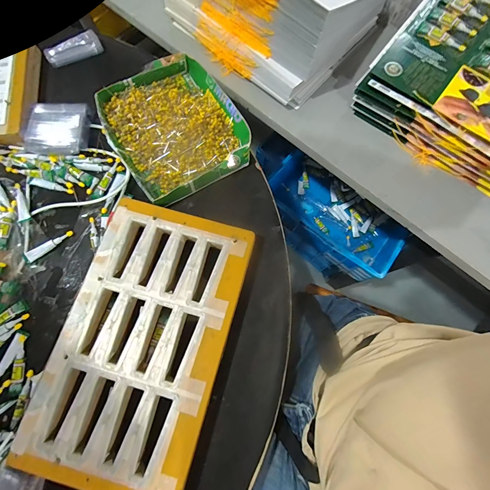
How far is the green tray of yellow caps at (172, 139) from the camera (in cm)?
51.6
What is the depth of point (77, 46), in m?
0.574
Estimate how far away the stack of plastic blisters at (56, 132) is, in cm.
51.5
